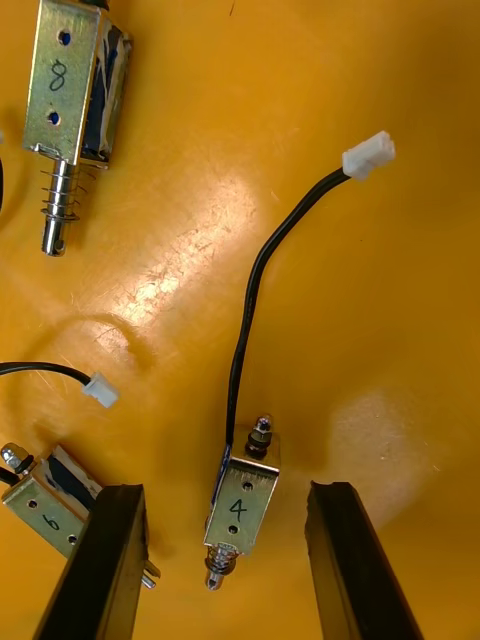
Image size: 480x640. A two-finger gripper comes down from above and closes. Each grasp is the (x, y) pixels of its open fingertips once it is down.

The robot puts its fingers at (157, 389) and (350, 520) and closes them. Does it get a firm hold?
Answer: Yes

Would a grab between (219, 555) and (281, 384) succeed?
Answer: No

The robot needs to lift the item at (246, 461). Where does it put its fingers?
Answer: [[173, 483], [299, 514]]

